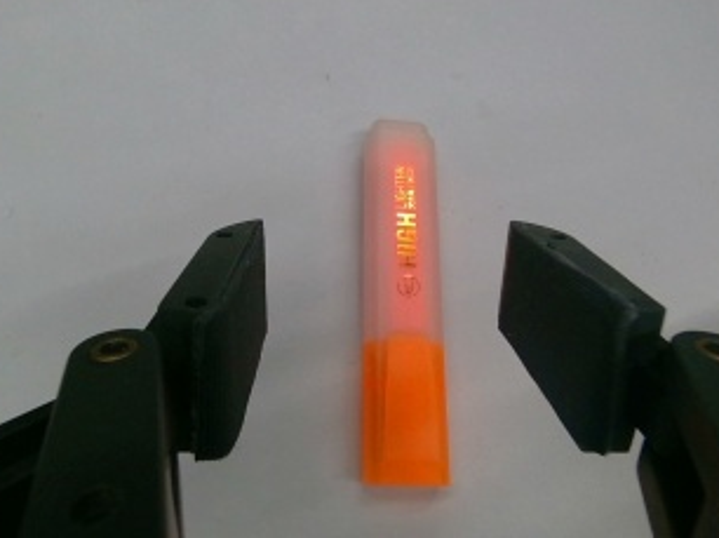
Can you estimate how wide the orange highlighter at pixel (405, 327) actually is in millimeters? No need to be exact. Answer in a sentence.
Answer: The real width of the orange highlighter at pixel (405, 327) is roughly 24 millimetres.
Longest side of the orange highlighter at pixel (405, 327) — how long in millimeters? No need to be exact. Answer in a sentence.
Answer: At its longest, the orange highlighter at pixel (405, 327) measures roughly 118 millimetres.
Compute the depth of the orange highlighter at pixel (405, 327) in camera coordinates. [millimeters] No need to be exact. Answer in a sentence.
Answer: The z-distance from the camera to the orange highlighter at pixel (405, 327) is 152 millimetres.
